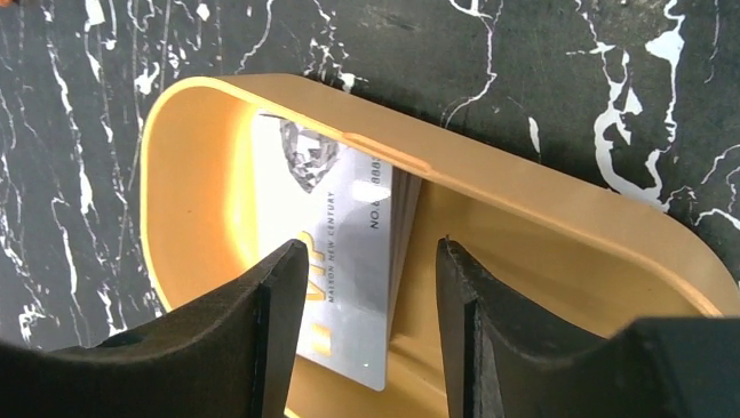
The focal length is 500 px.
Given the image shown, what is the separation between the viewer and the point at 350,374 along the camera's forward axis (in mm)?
171

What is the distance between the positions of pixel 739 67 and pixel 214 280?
0.188 metres

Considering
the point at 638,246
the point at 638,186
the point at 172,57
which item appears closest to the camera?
the point at 638,246

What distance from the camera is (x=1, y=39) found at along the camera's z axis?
30.3 cm

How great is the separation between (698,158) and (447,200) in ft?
0.230

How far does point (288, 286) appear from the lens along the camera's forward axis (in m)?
0.122

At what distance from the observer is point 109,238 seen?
295 mm

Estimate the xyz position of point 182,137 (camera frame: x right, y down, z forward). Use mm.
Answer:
(-66, -25, 178)

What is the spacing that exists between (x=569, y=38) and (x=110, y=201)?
0.839 ft

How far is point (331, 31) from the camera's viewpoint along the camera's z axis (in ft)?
0.554

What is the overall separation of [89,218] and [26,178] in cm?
7.4

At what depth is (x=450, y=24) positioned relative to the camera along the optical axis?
0.474ft

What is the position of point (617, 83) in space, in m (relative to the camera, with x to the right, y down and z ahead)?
(0.064, -0.032, 0.124)

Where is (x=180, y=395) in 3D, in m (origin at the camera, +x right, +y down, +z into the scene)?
(-0.022, 0.022, 0.060)

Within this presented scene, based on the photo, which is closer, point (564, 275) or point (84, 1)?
point (564, 275)

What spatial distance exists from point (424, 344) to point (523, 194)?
86mm

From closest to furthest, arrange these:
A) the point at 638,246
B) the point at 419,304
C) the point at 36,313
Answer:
the point at 638,246, the point at 419,304, the point at 36,313

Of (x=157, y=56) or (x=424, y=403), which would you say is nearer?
(x=424, y=403)

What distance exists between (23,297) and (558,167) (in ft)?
1.391

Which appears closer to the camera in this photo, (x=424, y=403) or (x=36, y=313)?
(x=424, y=403)

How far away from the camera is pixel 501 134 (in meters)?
0.145

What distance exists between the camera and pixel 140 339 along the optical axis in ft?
0.249

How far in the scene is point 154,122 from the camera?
0.166 metres
